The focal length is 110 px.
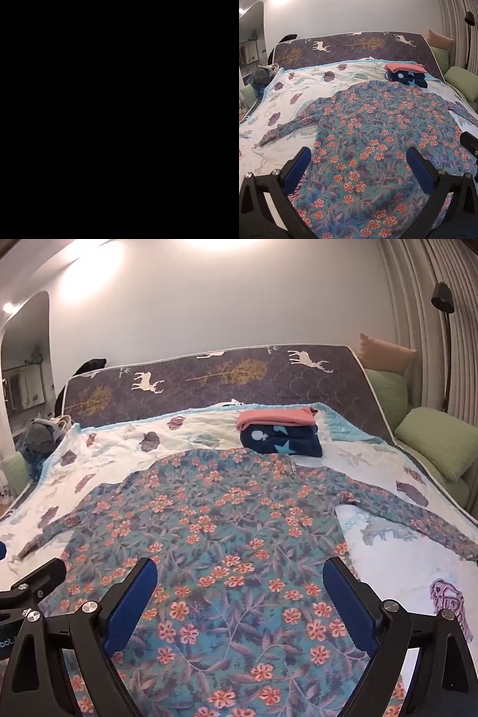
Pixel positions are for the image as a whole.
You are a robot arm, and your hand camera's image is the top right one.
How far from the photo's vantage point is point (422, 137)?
248mm

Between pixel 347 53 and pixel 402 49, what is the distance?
1.968 ft

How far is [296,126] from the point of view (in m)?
0.34

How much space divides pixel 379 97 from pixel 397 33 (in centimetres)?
120.5

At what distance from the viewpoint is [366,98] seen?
43.0 cm

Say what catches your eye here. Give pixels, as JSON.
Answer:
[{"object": "bed", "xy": [307, 86]}]

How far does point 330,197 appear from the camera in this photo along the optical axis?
15.9 centimetres

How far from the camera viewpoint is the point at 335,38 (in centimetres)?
107.2

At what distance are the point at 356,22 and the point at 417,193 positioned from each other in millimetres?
1602

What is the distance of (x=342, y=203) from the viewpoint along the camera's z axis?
0.15 m

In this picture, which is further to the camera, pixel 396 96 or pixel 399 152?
pixel 396 96

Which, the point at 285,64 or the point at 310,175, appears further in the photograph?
the point at 285,64

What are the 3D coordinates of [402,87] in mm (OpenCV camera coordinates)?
(200, -143, 473)

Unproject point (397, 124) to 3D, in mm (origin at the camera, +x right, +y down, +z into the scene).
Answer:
(105, 13, 292)

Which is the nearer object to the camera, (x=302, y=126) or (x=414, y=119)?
(x=414, y=119)

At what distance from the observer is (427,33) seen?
3.265ft

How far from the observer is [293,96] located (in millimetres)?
653

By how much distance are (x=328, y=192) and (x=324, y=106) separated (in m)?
0.30
